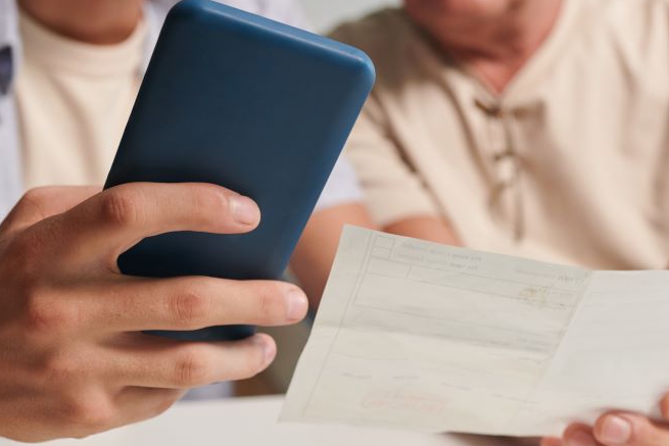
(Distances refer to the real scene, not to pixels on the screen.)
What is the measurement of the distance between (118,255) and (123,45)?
77 cm

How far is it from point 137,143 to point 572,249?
0.90 meters

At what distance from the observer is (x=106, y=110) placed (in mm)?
1236

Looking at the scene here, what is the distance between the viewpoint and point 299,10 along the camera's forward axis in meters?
1.34

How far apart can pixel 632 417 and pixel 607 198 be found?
0.68m

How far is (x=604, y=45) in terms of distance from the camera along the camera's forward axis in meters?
1.34

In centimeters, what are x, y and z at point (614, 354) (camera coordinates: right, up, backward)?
(17, -8, -61)

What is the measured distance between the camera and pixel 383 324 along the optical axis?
0.56 metres

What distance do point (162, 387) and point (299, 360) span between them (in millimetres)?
73

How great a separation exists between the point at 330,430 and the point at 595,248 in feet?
1.83

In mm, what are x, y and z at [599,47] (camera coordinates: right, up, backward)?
(341, 227, -1338)

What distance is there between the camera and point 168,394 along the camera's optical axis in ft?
1.91

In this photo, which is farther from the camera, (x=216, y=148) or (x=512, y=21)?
(x=512, y=21)

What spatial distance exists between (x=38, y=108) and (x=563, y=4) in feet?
2.20

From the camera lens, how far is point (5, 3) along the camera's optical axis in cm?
116

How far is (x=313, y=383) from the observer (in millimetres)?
583

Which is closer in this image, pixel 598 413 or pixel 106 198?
pixel 106 198

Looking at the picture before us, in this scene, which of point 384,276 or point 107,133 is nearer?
point 384,276

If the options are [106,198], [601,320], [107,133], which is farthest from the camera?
[107,133]

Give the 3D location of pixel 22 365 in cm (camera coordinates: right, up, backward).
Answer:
(-15, -7, -54)

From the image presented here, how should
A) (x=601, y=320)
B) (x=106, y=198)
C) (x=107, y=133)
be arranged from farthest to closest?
1. (x=107, y=133)
2. (x=601, y=320)
3. (x=106, y=198)

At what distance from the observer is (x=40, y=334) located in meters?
0.52

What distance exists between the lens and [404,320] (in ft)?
1.85
